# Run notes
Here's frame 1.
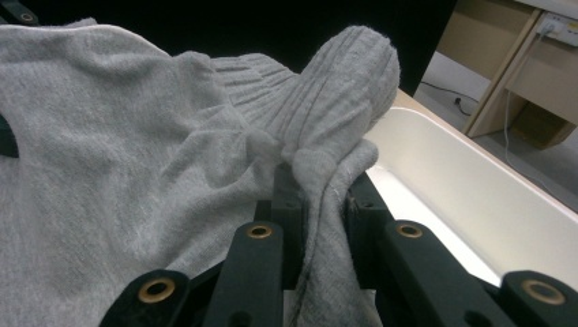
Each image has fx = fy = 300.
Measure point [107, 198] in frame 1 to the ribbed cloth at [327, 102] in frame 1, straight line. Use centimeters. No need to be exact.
That's roughly 9 centimeters.
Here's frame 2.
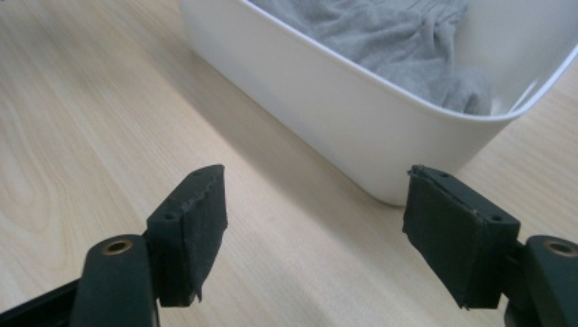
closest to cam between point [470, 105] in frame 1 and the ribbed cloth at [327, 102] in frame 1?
That would be the ribbed cloth at [327, 102] in frame 1.
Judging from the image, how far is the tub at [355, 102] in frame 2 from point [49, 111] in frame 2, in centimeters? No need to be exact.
About 24 centimeters, straight-line.
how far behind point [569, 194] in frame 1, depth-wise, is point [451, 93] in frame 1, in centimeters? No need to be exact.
Roughly 70 centimeters farther from the camera.
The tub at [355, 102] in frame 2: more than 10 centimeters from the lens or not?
yes
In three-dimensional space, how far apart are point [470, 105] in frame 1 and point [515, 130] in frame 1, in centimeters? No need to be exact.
Roughly 34 centimeters in a straight line.
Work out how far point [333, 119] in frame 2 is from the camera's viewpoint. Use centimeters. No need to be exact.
18 centimeters.
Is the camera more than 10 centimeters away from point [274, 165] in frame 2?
yes
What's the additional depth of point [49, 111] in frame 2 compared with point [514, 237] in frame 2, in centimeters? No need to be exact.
Point [49, 111] in frame 2 sits 17 centimeters further back.
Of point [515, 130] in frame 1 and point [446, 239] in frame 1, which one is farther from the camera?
I think point [515, 130] in frame 1.
